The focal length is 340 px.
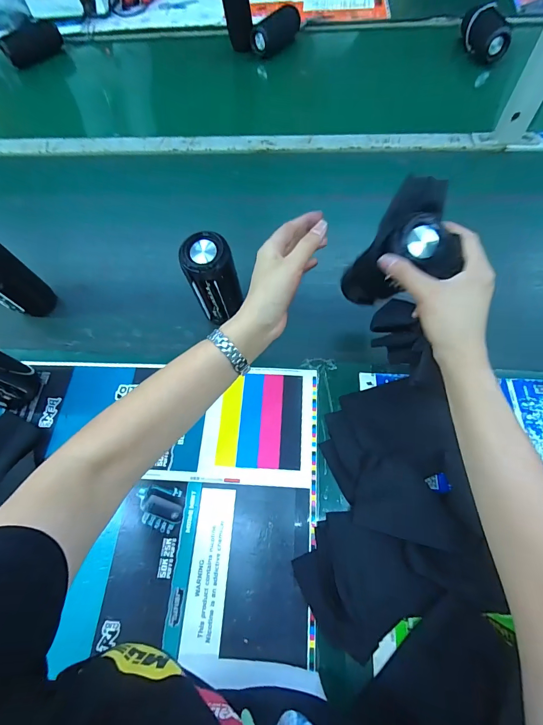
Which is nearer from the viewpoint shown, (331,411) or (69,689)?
(69,689)

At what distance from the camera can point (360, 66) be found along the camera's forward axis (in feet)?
3.205

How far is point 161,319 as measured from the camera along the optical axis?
1.766 ft

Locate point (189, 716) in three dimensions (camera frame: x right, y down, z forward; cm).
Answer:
(-4.6, 19.7, 19.1)

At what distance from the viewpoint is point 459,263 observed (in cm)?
33.2

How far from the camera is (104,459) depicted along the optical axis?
0.293 meters

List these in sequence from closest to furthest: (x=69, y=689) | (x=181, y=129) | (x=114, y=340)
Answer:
(x=69, y=689), (x=114, y=340), (x=181, y=129)

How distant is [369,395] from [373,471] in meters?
0.098

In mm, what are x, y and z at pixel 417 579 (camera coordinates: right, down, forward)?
(153, 226, 357)

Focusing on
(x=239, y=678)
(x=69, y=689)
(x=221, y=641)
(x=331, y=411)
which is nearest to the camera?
(x=69, y=689)

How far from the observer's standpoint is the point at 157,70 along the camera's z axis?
1075mm

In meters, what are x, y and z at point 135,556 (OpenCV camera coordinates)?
(-0.154, 0.218, 0.387)

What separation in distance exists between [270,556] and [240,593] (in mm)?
46

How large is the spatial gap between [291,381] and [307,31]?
0.994 metres

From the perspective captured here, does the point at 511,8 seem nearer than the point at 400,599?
No

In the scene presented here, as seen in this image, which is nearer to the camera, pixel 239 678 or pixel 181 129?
pixel 239 678

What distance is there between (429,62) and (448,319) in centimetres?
97.6

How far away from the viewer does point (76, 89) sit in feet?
3.399

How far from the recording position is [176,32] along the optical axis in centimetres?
92.0

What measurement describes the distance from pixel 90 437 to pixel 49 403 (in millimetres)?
223

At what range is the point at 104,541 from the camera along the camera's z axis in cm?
38.6

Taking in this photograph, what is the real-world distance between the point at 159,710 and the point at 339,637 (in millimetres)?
218

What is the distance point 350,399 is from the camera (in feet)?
1.492
